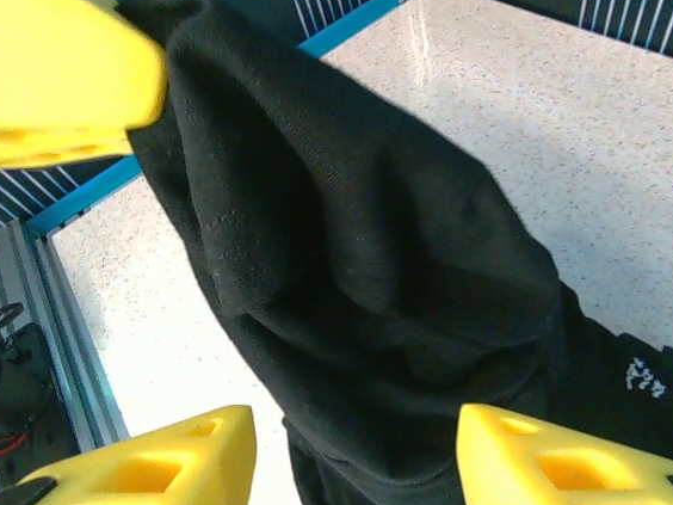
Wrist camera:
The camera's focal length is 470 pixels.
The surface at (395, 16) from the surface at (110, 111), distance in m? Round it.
0.73
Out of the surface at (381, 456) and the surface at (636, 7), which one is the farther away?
surface at (636, 7)
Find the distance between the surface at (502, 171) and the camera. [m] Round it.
0.49
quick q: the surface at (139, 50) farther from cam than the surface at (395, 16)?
Nope.
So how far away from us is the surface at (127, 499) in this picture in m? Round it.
0.06
